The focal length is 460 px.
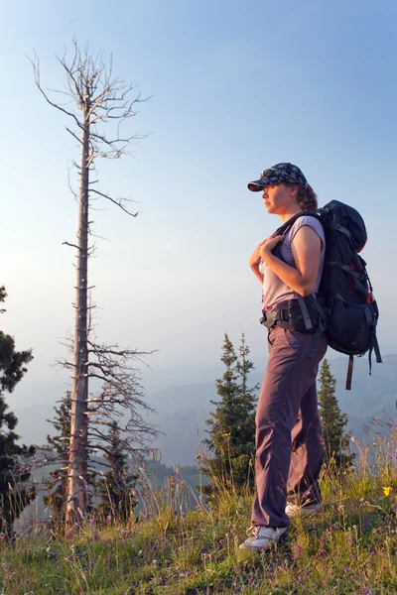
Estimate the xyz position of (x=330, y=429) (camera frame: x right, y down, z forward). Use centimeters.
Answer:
(539, 539, 1858)

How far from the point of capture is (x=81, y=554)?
3.60 m

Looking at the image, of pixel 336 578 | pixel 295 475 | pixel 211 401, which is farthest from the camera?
pixel 211 401

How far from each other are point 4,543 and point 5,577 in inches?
34.1

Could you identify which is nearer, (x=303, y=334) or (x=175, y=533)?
(x=303, y=334)

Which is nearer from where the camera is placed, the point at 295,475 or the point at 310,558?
the point at 310,558

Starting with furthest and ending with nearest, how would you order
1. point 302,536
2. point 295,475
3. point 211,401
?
point 211,401 > point 295,475 > point 302,536

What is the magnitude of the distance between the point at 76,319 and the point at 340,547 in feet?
34.2

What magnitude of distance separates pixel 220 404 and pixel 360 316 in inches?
998

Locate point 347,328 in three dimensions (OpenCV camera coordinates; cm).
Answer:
(100, 21, 306)

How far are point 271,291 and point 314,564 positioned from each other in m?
1.74

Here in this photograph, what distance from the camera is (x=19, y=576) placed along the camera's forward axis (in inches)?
126

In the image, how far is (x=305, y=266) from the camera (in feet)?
9.79

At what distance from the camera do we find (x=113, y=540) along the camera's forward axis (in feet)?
12.1

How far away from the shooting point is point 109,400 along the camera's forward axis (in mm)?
12148

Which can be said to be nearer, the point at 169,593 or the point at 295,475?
the point at 169,593

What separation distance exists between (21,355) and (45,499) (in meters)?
7.03

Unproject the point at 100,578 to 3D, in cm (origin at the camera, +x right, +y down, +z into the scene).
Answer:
(-66, 189, 307)

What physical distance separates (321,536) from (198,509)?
5.01 ft

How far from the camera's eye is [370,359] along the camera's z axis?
3.37 metres

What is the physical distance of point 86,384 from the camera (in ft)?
41.4

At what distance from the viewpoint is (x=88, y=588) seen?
9.51 ft

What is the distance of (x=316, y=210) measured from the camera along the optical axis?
333cm
